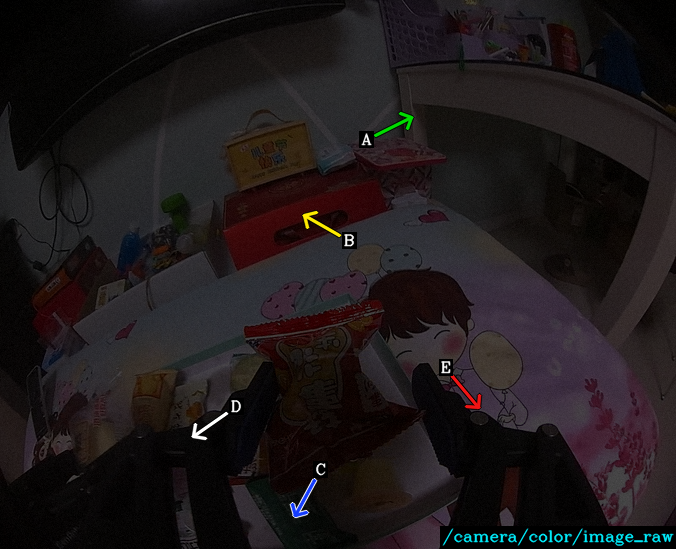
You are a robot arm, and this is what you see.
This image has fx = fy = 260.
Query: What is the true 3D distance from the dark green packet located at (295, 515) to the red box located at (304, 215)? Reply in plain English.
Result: The vector from the dark green packet located at (295, 515) to the red box located at (304, 215) has a length of 18.6 in.
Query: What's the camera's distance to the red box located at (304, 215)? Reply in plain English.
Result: The estimated depth of the red box located at (304, 215) from the camera is 19.1 in.
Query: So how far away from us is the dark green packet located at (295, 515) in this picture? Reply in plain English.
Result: In this image, the depth of the dark green packet located at (295, 515) is roughly 5.2 in.
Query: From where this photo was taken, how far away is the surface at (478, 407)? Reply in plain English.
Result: From where the picture was taken, the surface at (478, 407) is about 7.5 in away.
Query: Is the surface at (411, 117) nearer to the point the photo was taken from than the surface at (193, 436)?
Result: no
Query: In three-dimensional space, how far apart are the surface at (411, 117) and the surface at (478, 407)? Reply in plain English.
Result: Taking depth into account, the surface at (411, 117) and the surface at (478, 407) are 28.3 in apart.
